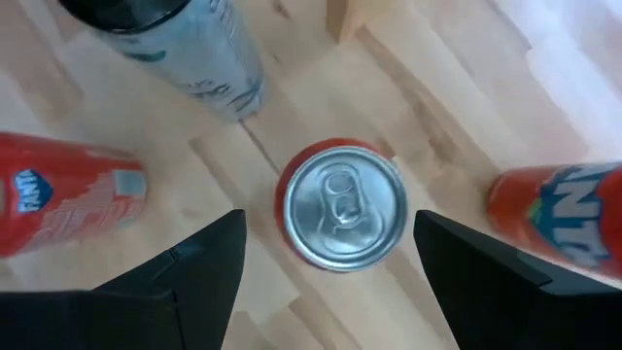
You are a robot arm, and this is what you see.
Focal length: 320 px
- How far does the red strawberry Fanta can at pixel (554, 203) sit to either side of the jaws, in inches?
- From here, 5.2 inches to the right.
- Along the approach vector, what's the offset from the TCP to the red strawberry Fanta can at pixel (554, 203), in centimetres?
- Approximately 7.0 centimetres.
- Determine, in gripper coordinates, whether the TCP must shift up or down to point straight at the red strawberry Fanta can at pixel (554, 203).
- The gripper should go down.
